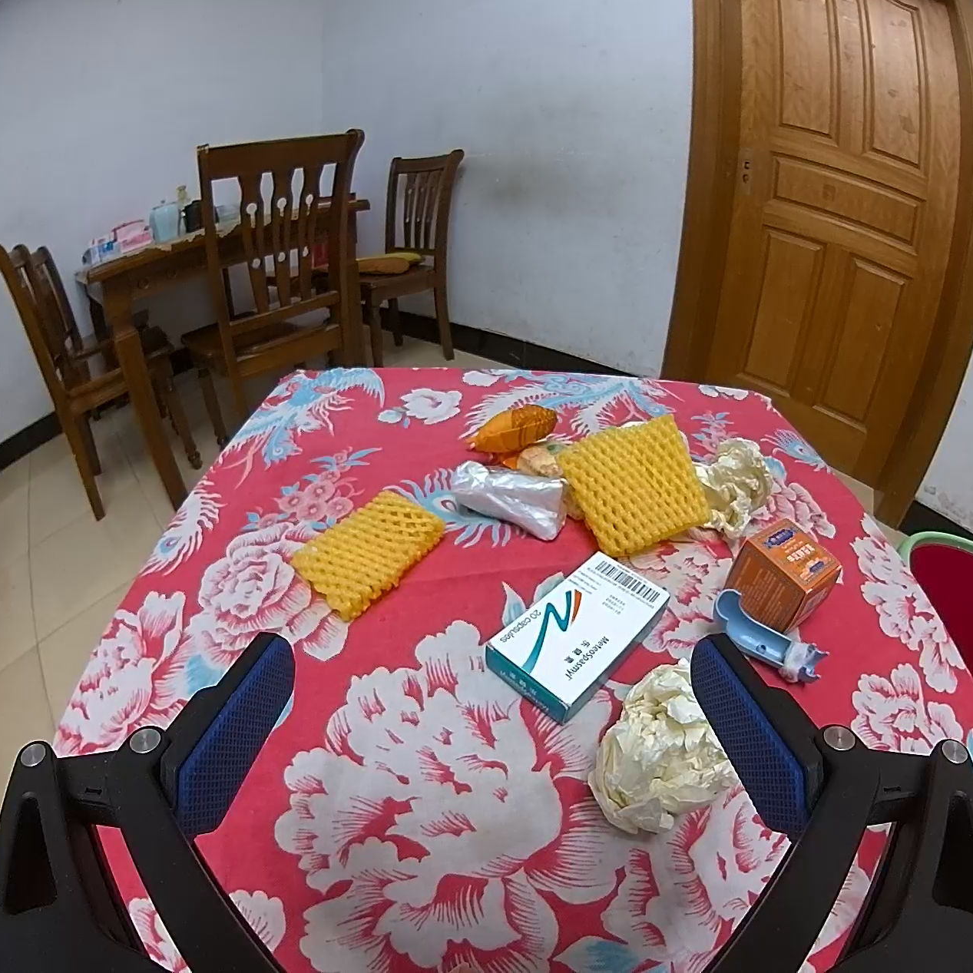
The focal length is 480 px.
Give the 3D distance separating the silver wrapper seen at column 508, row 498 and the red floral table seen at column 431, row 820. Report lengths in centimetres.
That's roughly 19.0 cm.

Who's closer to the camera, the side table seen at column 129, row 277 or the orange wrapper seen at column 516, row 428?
Pretty sure it's the orange wrapper.

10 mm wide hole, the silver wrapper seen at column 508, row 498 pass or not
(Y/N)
N.

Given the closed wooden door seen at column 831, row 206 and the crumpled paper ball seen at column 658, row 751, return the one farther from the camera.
I'd go with the closed wooden door.

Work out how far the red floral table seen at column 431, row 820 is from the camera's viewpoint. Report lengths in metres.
Roughly 0.160 m from the viewpoint.

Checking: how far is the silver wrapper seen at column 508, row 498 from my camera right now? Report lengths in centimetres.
The camera is 29.3 cm from the silver wrapper seen at column 508, row 498.

